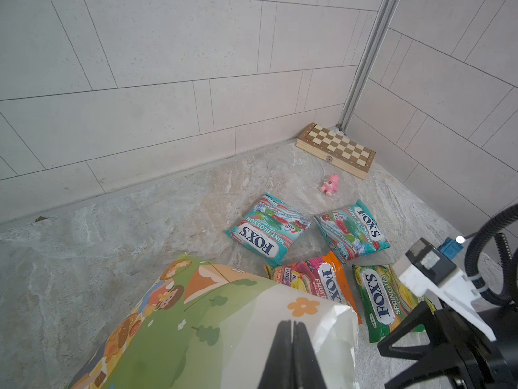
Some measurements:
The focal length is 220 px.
Q: Let me know the depth of the pink toy near (329, 187). Report lengths in mm. Roughly is fine.
A: roughly 603 millimetres
Q: longest dimension the chessboard near (331, 146)
Report lengths in mm. Roughly is fine.
A: roughly 242 millimetres
Q: How far away from the viewer does the chessboard near (331, 146) sit? Report lengths in mm. Roughly is fine.
A: roughly 699 millimetres
